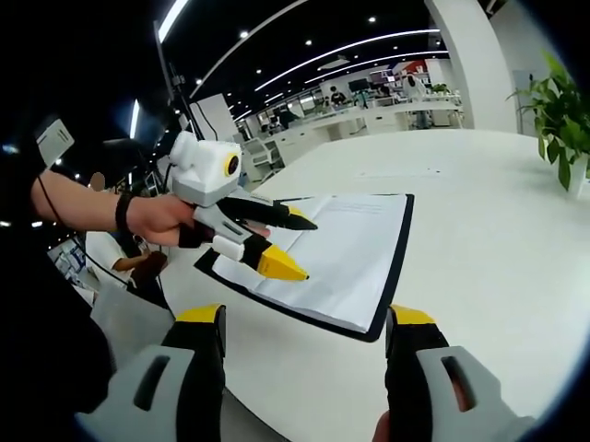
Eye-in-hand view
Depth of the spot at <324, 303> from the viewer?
230 mm from the camera.
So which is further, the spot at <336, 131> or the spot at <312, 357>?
That's the spot at <336, 131>.
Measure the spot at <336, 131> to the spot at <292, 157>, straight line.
The distance is about 991 mm.
